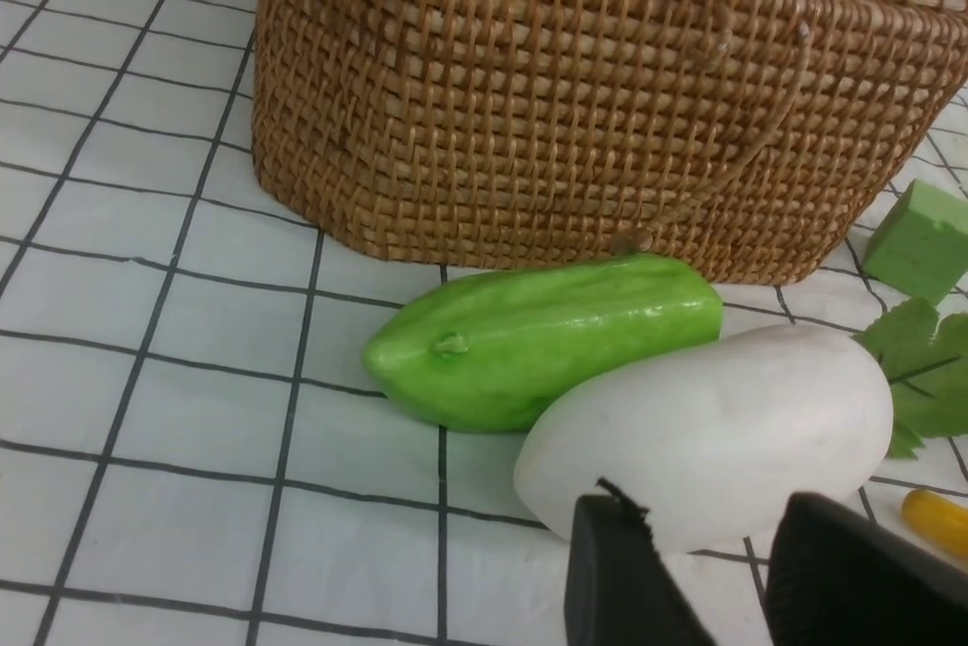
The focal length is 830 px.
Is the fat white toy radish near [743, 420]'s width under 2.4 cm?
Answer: Nope.
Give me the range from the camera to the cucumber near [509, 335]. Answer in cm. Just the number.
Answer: 23.5
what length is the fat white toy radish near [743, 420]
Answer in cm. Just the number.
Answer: 10.2
